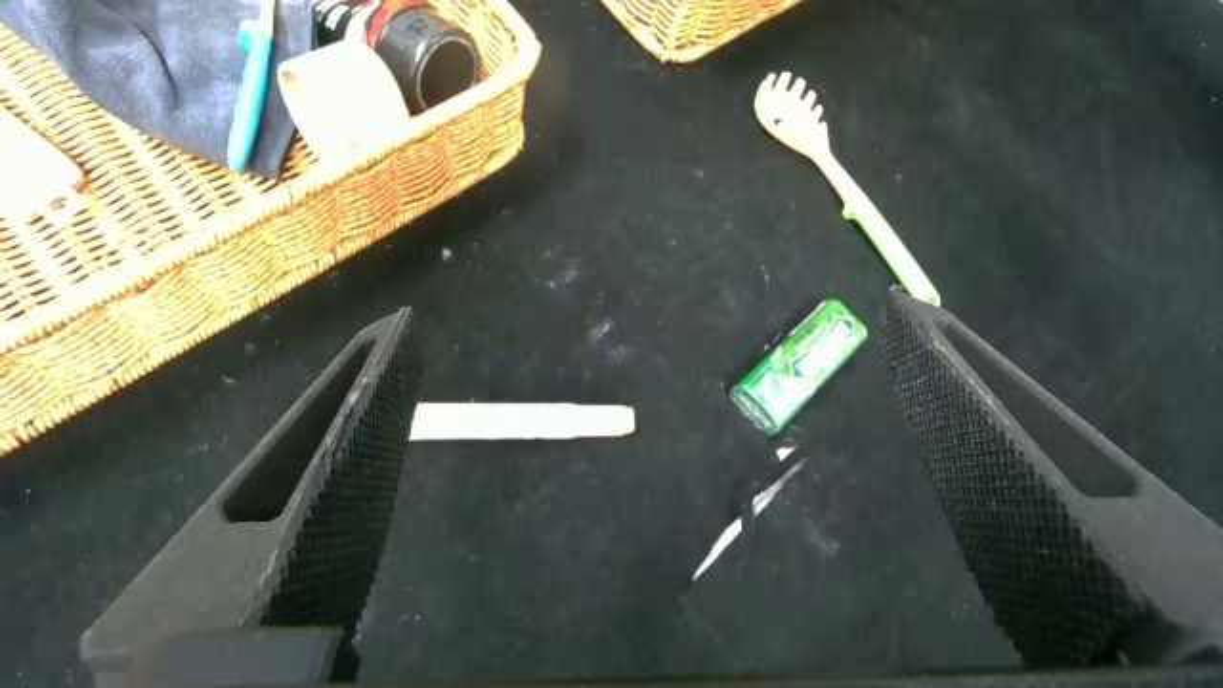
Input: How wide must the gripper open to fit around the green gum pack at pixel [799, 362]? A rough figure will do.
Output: About 3 centimetres.
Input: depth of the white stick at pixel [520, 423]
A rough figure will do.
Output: About 29 centimetres.
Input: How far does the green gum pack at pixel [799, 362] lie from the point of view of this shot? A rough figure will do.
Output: About 32 centimetres.
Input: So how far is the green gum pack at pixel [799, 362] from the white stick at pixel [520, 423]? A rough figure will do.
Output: About 15 centimetres.
